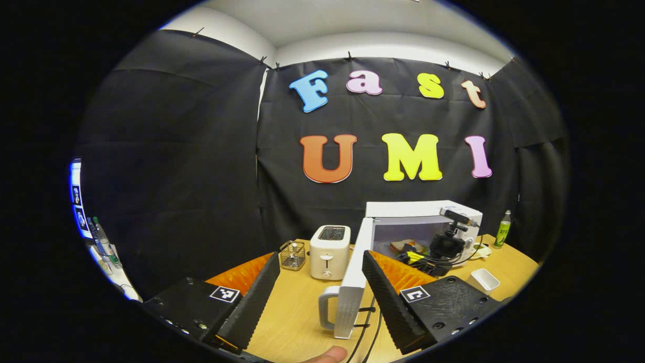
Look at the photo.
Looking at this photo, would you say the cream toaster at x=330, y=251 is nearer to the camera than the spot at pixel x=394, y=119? Yes.
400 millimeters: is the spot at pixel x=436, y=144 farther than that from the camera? Yes.
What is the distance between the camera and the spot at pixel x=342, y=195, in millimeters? 863
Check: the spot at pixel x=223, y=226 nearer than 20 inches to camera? No.
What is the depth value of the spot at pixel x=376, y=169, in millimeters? 835
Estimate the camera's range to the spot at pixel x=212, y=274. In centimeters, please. 59.4
